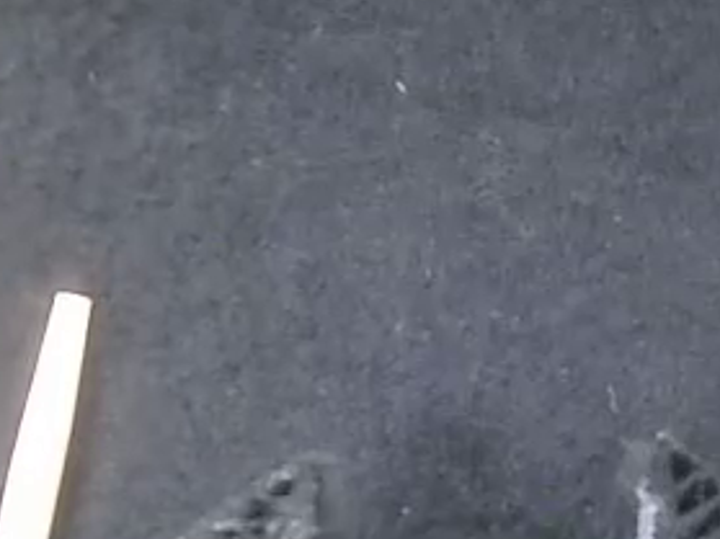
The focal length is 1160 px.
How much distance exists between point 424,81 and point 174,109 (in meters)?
0.03

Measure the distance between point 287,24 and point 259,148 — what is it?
1.6 centimetres

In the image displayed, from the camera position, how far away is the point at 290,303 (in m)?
0.14

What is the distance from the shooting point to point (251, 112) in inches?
5.79

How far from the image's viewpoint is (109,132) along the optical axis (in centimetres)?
14.6

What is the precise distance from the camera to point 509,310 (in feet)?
0.47

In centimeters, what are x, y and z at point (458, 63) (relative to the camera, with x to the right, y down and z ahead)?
(1.2, -2.6, 14.8)

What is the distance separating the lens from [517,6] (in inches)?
5.89

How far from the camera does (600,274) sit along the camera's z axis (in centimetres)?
14.4

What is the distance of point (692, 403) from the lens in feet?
0.47

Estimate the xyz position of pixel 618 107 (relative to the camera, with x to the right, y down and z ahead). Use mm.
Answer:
(33, -21, 148)

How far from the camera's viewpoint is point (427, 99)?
0.484 ft

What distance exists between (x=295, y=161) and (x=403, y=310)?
0.02 meters

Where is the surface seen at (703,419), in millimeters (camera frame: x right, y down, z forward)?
(43, 19, 141)

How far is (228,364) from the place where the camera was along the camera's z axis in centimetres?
14.2

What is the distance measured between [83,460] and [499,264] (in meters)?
0.06

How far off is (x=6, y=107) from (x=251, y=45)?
0.03m

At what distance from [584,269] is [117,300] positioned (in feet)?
0.19
